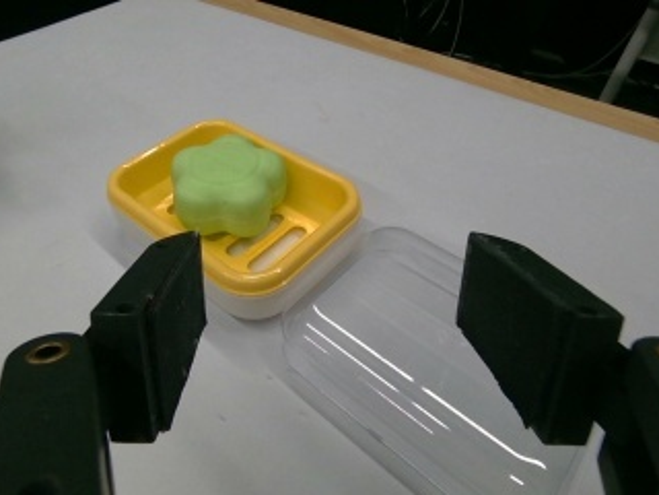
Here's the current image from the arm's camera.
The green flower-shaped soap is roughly 6.0 centimetres across.
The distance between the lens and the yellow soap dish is 21.8 centimetres.
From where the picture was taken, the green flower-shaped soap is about 23.8 centimetres away.
